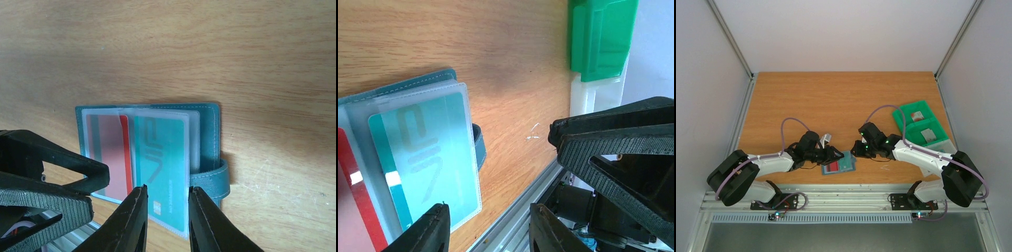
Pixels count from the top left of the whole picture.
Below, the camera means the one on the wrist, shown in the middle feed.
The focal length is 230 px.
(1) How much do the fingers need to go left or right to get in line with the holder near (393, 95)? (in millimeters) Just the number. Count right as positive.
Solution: -47
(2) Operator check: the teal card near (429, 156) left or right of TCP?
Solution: left
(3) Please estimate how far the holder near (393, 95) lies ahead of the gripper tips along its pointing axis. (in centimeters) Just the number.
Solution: 3.3
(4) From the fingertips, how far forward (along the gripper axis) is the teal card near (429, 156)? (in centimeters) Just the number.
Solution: 3.7
